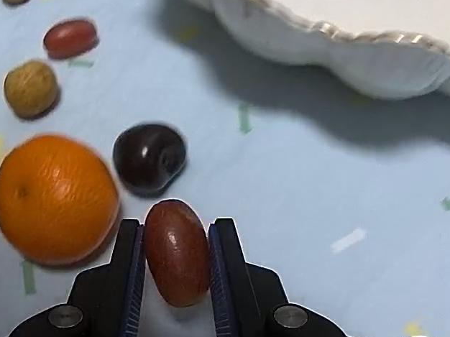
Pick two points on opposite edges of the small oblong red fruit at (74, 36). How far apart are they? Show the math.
Physical size ≈ 2.8 cm
Endpoints: (44, 48), (96, 28)
Size in pixels = √((96 − 44)² + (48 − 28)²) = 56 px
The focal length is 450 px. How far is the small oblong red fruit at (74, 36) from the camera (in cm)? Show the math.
Depth = focal length × physical size ÷ size in pixels = 450 × 2.8 ÷ 56 = 22.5 cm
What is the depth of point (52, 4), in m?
0.256
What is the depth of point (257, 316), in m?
0.079
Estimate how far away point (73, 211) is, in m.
0.136
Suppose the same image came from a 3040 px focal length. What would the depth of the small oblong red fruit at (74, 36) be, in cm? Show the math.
Depth = focal length × physical size ÷ size in pixels = 3040 × 2.8 ÷ 56 = 152.0 cm
